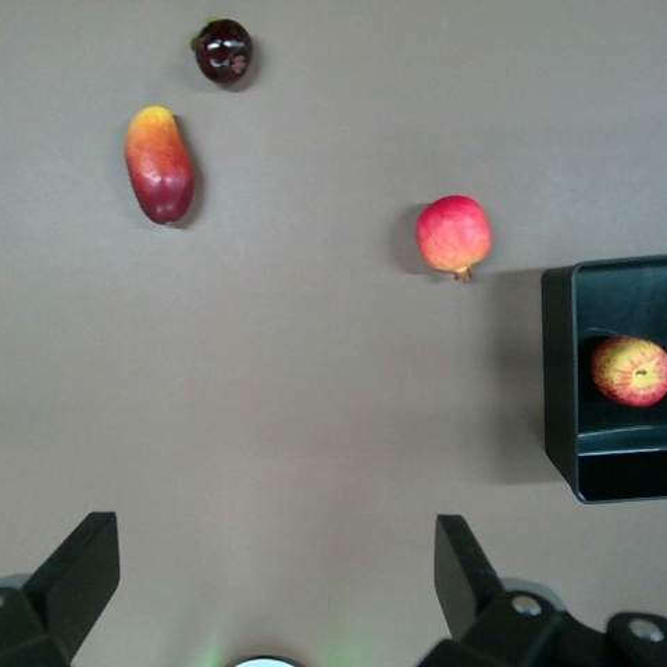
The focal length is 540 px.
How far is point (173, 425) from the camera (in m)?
0.65
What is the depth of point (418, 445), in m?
0.64
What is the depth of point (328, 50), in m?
0.58
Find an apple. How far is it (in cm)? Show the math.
Position in the image: (631, 367)
Opposite edges: (624, 403), (640, 338)
Span in the image = √((640 − 624)² + (403 − 338)²) = 67 px
True span ≈ 6.9 cm
Depth = focal length × true span / span in the image = 540 × 6.9 / 67 = 55.6 cm
